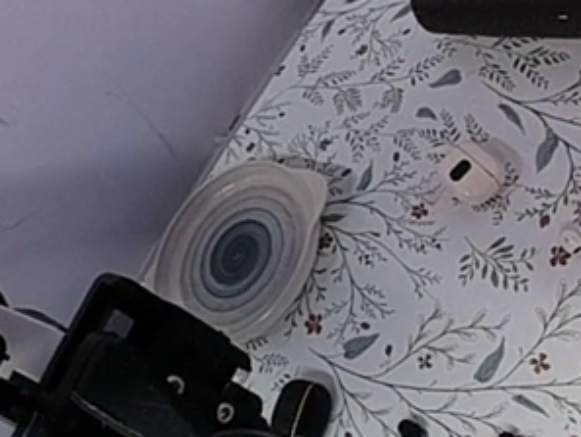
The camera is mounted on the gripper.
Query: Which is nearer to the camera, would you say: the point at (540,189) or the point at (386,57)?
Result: The point at (540,189) is the nearer one.
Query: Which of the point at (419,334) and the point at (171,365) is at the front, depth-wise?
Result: The point at (171,365), it seems.
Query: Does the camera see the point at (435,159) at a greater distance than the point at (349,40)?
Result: nope
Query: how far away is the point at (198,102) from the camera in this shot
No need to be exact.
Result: About 77 cm from the camera.
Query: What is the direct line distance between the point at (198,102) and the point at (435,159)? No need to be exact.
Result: Somewhere around 33 cm.
